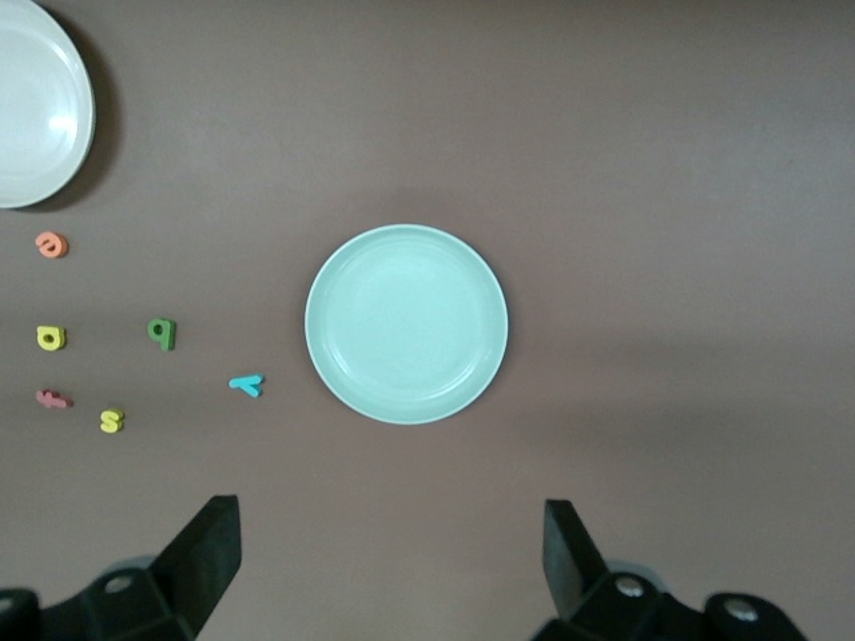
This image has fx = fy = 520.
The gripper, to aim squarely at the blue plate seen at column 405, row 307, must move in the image up.
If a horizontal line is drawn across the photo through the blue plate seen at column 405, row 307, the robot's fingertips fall below it.
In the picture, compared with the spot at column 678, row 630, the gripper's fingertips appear higher.
